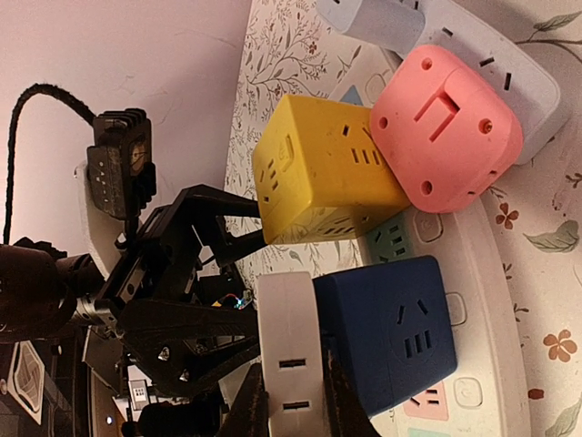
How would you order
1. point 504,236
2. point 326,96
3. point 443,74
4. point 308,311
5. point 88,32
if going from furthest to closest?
point 88,32 → point 326,96 → point 504,236 → point 443,74 → point 308,311

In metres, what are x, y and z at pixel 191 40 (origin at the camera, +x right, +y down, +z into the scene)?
(-0.190, -0.330, 0.497)

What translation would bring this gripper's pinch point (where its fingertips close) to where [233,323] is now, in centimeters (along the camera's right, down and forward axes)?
(-2.8, -0.4, 4.0)

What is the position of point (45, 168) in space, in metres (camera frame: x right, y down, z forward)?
(-0.505, -0.097, 0.491)

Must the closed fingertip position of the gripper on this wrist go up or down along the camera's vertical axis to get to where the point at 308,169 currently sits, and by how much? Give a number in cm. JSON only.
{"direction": "up", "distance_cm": 7.1}

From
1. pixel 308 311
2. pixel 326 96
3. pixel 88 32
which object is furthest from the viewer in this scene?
pixel 88 32

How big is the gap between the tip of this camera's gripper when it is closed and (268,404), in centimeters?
2.8

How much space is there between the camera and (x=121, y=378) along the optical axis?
0.756 metres

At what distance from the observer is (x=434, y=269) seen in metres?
0.130

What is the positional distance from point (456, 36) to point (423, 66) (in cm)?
2.6

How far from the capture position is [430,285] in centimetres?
12.6

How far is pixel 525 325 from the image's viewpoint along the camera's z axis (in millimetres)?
114

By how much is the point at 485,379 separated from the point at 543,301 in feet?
0.146

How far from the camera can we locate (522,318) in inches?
4.57

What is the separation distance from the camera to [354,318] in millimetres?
107

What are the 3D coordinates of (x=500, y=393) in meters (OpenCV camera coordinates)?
(0.091, 0.077, 0.099)

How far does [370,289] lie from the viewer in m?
0.114

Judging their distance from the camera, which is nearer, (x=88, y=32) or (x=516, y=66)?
(x=516, y=66)

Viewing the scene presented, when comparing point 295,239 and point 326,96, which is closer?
point 295,239

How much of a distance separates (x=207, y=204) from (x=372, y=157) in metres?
0.124

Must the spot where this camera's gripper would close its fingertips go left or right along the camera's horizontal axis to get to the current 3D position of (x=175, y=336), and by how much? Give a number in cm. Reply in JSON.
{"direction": "left", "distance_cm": 5.5}

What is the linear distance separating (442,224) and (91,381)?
238.97 inches

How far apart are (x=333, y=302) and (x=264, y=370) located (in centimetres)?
4.1

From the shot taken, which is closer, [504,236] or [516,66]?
[516,66]

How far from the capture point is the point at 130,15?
42.3 cm

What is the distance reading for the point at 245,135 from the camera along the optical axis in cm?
48.0

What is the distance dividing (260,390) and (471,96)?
0.394 feet
